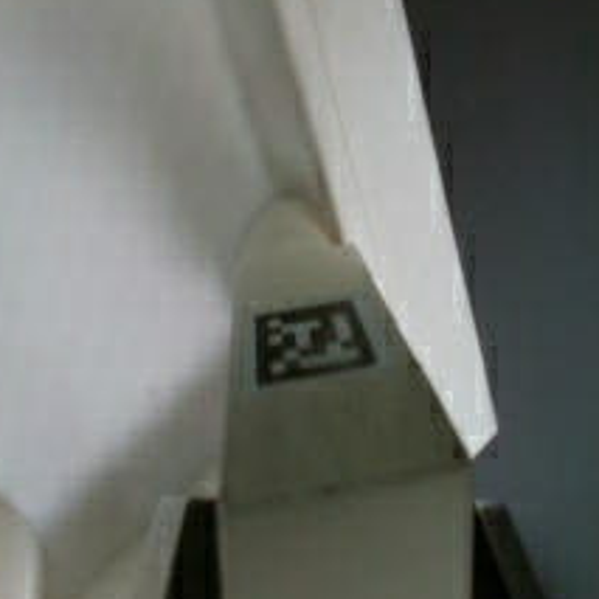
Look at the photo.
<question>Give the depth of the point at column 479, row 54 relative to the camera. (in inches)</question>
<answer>approx. 5.7in</answer>
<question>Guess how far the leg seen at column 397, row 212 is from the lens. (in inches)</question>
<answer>approx. 4.7in</answer>
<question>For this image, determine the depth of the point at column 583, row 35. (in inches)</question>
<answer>approx. 5.8in</answer>
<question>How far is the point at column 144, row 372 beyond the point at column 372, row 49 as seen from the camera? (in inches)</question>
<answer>approx. 1.5in</answer>
